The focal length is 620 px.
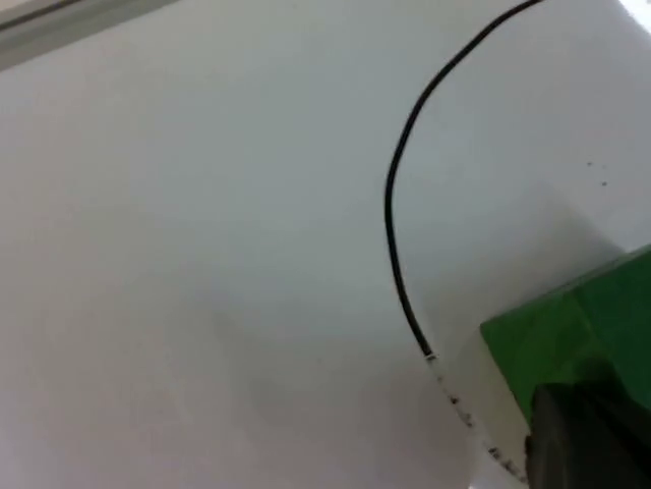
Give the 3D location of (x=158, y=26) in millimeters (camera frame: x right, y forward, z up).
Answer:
(-51, 189, 68)

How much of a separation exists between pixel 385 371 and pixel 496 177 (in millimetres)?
67

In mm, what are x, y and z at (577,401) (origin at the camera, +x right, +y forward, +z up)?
(42, 108, -25)

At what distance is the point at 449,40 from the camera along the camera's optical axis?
7.76 inches

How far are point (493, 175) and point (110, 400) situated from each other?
12.3 cm

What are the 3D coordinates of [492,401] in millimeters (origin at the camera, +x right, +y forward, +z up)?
(43, 166, -39)

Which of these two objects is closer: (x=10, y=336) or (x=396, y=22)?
(x=10, y=336)

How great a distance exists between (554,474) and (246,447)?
0.08 metres

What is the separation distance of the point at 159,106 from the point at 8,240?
0.180 ft

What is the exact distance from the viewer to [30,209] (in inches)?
6.66

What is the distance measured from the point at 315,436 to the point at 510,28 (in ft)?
0.46

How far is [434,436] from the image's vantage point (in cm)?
16.2

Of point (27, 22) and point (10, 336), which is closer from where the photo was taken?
point (10, 336)

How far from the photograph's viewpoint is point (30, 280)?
164 mm

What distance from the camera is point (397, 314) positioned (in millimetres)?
170

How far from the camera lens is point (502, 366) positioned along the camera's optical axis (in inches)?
6.49

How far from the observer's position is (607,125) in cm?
19.4

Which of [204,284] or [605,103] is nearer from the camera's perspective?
[204,284]

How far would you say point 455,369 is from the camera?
167 millimetres

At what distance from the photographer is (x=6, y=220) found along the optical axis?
0.17 meters

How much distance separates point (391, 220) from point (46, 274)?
0.09 metres
